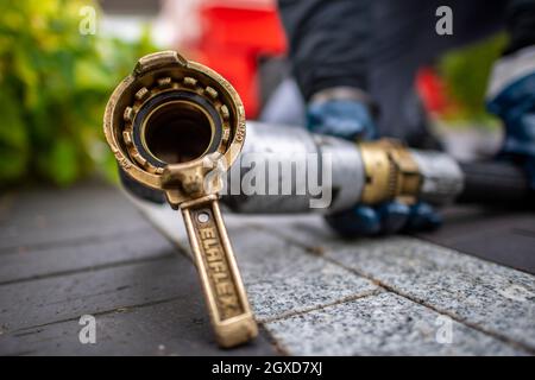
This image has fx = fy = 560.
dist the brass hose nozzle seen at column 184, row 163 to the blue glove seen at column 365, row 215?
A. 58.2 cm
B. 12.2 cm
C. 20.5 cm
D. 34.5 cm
C

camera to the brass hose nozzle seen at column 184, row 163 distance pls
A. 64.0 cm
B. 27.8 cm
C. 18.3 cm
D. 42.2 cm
D

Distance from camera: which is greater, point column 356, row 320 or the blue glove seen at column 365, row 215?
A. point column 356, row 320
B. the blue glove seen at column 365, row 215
B

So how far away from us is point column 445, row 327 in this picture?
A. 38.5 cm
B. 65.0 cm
A

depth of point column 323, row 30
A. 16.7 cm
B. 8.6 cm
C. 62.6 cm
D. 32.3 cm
C

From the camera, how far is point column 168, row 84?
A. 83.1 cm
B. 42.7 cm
B

